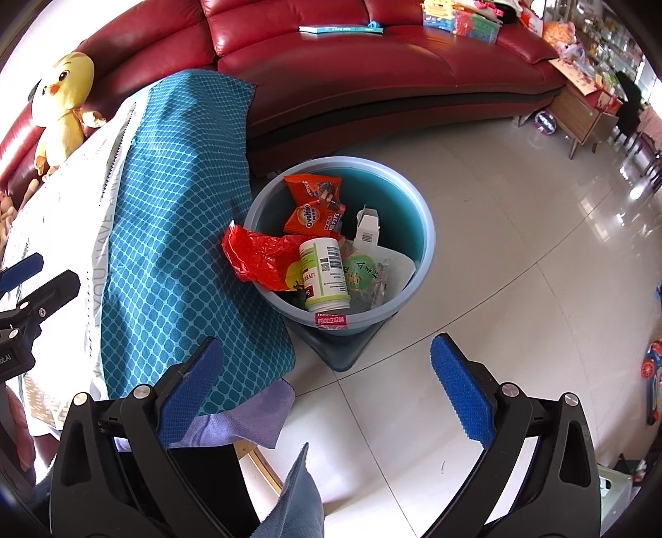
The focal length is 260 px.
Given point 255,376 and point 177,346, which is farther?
point 255,376

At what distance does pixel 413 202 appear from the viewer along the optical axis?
0.995ft

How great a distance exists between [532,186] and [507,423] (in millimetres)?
1232

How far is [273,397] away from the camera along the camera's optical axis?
25.1 centimetres

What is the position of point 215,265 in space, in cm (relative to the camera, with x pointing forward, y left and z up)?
(23.6, 11.1, 0.2)

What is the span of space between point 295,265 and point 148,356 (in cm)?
20.0

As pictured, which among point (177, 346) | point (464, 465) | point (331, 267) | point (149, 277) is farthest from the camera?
point (464, 465)

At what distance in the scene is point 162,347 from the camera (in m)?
0.180

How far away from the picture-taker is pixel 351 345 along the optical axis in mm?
496

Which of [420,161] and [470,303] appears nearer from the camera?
[470,303]

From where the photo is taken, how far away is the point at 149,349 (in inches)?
7.11

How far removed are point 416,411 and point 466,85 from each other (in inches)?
41.00

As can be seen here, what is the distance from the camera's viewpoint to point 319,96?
54.9 centimetres

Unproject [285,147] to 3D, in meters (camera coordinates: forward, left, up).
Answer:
(0.684, 0.122, 0.348)

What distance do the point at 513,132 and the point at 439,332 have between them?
1209mm

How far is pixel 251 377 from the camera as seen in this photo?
0.726ft

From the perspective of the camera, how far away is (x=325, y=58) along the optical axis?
1.767ft

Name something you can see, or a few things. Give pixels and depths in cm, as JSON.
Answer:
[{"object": "bottle", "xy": [325, 273], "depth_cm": 28.8}, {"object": "bin", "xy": [428, 232], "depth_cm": 27.8}, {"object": "red wrapper", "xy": [253, 257], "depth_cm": 26.2}]
